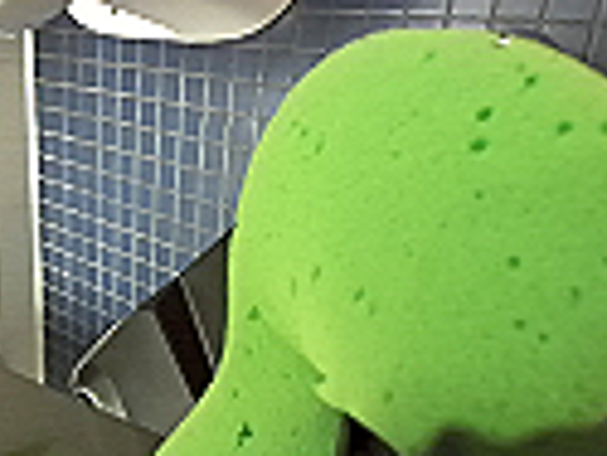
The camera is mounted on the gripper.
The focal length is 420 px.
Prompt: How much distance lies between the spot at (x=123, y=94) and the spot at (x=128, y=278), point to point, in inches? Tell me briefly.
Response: It's about 14.6 inches.

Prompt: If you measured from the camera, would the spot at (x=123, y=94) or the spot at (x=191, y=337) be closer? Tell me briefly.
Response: The nearer one is the spot at (x=191, y=337).

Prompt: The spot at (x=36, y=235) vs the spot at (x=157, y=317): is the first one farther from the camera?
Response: yes

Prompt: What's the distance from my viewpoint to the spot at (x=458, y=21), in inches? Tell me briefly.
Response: I'd say 19.7 inches.

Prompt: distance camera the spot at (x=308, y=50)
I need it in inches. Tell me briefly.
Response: Around 23.7 inches.

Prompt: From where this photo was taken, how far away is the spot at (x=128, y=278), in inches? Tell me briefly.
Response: The depth is 35.4 inches.

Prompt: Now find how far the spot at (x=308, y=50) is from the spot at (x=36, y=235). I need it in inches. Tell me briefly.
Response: Somewhere around 32.7 inches.

